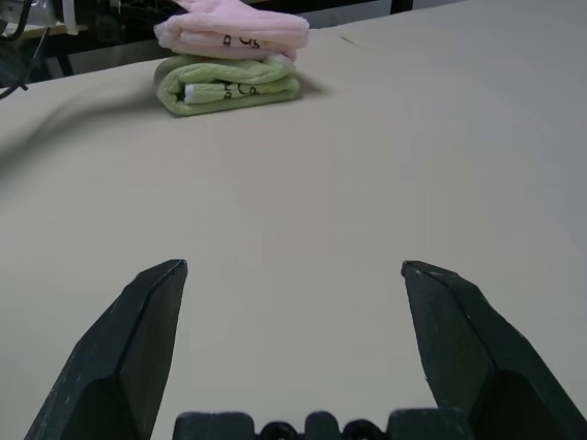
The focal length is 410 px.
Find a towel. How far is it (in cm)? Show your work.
Position in the image: (195, 85)
Edges: (158, 86), (297, 83)
Size in the image = √((297 − 158)² + (86 − 83)²) = 139 px
Actual size ≈ 17.0 cm
Distance = focal length × actual size / size in the image = 410 × 17.0 / 139 = 50.1 cm
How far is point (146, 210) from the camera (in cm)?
34.0
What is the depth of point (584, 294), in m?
0.247
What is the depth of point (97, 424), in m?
0.076
